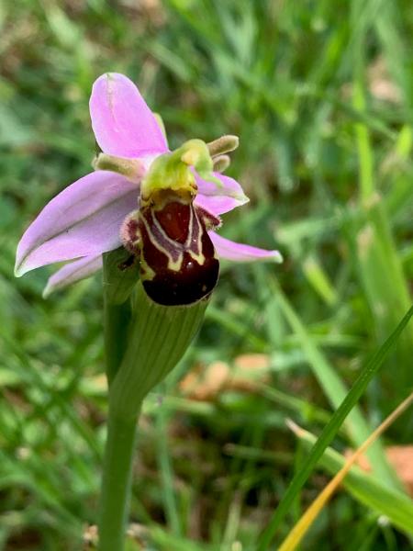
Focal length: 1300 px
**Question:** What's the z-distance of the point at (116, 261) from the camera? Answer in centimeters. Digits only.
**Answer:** 13

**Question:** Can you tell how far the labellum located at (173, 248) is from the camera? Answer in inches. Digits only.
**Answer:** 5

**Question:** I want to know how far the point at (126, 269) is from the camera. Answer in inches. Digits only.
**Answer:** 5

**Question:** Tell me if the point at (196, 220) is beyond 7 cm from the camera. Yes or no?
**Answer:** yes

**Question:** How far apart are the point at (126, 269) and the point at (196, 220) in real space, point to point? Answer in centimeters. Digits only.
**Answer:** 1

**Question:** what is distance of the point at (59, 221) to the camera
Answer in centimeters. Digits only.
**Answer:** 13

